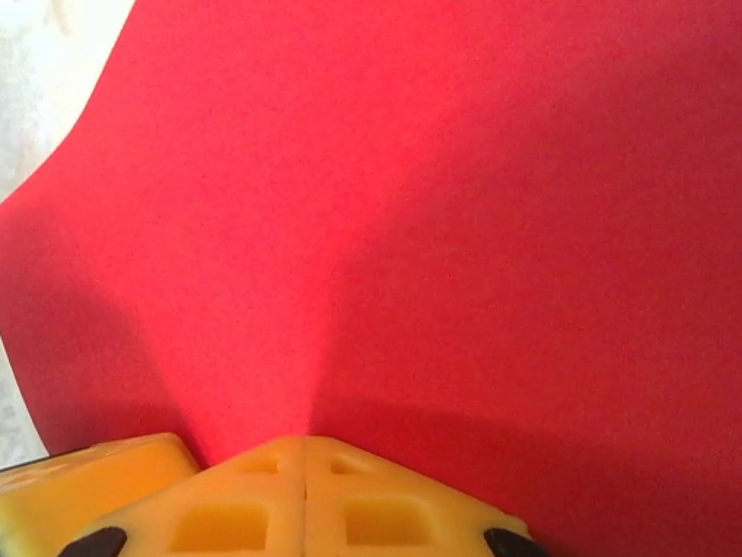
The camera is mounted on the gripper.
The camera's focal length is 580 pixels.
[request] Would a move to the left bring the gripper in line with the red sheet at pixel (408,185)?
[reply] no
